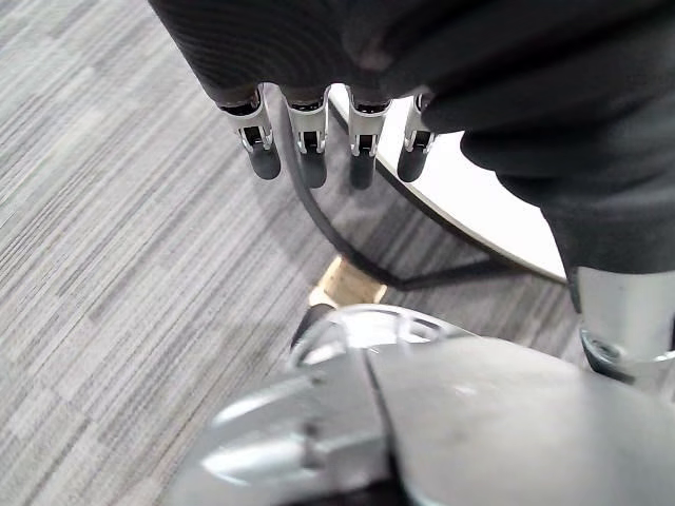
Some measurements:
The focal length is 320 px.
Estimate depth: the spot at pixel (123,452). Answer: Roughly 50.8 centimeters.
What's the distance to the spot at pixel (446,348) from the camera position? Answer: Roughly 18.9 centimeters.
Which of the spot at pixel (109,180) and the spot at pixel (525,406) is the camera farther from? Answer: The spot at pixel (109,180).
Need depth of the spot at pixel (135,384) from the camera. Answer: Roughly 52.3 centimeters.
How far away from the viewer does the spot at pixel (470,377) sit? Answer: Roughly 15.6 centimeters.
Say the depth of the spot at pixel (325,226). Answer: Roughly 59.5 centimeters.
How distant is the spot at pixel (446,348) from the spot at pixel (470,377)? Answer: Roughly 3.3 centimeters.
